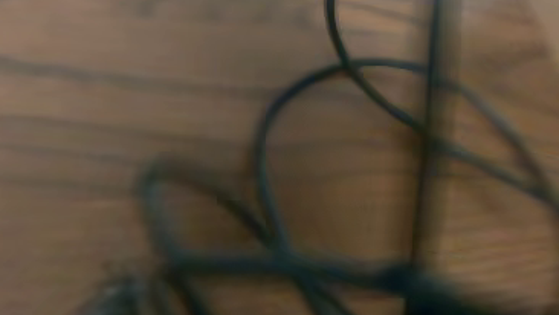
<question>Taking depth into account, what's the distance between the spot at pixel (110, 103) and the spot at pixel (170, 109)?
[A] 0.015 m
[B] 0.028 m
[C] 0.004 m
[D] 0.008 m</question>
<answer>B</answer>
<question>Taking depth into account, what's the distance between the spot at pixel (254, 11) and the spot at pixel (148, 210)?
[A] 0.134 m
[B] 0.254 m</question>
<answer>A</answer>
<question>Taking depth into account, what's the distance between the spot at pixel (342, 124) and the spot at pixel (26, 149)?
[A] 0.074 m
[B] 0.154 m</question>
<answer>B</answer>
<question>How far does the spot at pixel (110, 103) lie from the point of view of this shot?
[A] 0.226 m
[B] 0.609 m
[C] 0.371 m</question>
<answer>A</answer>
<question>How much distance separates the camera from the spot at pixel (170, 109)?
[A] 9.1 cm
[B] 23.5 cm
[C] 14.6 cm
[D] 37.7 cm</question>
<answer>B</answer>
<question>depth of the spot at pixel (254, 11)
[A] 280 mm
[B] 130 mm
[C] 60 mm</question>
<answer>A</answer>
